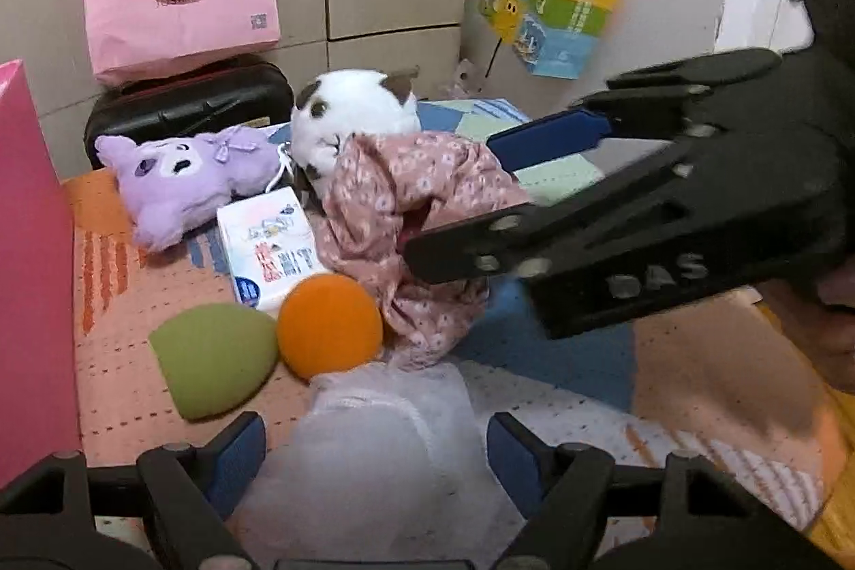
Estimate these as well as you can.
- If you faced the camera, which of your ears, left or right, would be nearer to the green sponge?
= right
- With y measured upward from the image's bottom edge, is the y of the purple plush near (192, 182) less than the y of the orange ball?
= no
